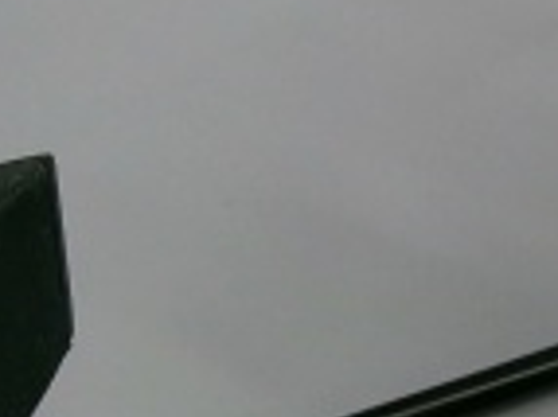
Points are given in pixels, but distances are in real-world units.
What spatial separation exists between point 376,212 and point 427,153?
1.8cm

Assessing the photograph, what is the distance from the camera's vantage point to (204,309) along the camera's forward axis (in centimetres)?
17.5

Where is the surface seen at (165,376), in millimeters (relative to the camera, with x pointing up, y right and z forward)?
(-32, -21, 170)

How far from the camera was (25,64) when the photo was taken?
215mm

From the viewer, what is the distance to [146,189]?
0.191m

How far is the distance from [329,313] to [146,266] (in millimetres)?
40

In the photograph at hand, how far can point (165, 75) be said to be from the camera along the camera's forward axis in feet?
0.677

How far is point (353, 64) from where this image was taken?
7.86 inches

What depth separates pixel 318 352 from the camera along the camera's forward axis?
16.7 centimetres

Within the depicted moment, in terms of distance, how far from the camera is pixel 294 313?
0.172 metres

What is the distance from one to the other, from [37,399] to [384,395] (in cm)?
8.4

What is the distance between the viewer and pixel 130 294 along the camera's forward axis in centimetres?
17.9

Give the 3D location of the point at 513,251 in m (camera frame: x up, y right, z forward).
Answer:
(-0.009, 0.048, 0.170)

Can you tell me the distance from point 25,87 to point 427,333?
115mm

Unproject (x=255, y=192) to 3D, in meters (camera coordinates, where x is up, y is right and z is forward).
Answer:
(0.004, -0.005, 0.186)

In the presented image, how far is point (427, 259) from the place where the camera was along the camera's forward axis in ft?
0.566

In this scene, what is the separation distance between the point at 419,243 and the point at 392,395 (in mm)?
32
